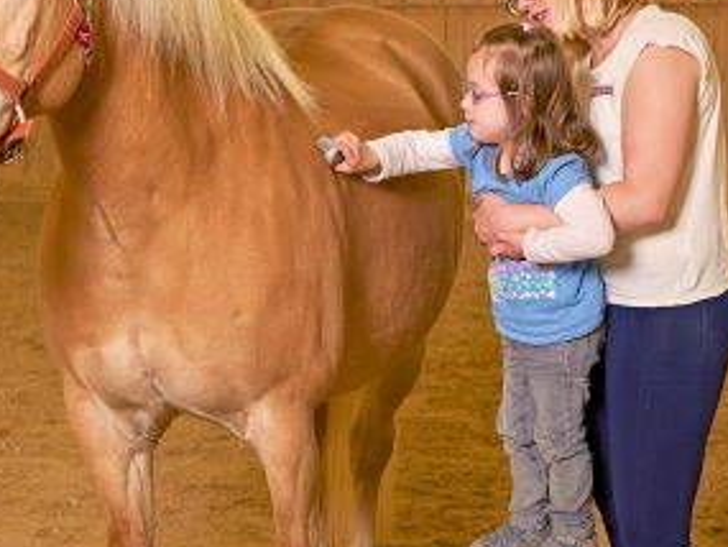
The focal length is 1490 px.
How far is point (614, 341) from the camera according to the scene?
2.33 metres

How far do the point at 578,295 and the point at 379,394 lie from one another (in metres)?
1.07

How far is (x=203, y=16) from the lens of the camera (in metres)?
2.25

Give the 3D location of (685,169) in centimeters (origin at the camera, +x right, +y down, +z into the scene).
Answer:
(47, -15, 224)

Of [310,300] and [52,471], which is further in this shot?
[52,471]

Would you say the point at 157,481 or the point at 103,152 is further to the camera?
the point at 157,481

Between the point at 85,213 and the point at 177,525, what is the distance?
5.43 ft

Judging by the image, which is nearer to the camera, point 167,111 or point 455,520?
point 167,111

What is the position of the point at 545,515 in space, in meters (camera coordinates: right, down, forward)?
(0.28, 0.37, 2.34)

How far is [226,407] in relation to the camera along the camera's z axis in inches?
91.4

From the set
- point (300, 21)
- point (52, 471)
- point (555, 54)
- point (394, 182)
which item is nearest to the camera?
point (555, 54)

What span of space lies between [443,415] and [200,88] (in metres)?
2.58

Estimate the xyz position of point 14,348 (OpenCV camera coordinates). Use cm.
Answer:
(-130, 28, 549)

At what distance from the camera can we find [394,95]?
3.13m

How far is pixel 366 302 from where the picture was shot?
2.67m

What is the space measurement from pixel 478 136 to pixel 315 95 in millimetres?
567

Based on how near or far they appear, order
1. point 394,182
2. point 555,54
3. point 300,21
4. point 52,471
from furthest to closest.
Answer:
point 52,471 > point 300,21 > point 394,182 > point 555,54

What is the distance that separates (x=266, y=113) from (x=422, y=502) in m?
1.79

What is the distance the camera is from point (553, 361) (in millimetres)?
2259

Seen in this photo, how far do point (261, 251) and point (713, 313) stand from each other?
685 millimetres

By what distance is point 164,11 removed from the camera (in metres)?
2.17

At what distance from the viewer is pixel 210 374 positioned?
7.40 ft

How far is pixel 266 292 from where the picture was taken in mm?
2277
